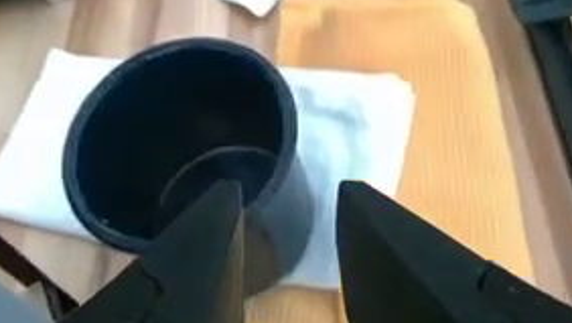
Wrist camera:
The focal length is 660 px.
In this image, which is closer: pixel <106, 110> or pixel <398, 273>? pixel <398, 273>
In this image, which is closer: pixel <528, 96> or pixel <211, 214>? pixel <211, 214>
What depth would a depth sensor at the camera report for pixel <382, 246> in metres? 0.084 meters
Estimate depth: pixel <72, 317>. Report lengths in metres. 0.065 meters
